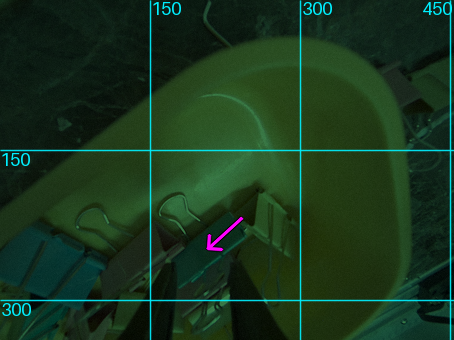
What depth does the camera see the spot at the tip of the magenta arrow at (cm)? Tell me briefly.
Maybe 12.8 centimeters.

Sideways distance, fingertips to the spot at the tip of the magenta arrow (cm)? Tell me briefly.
Roughly 0.3 centimeters to the right.

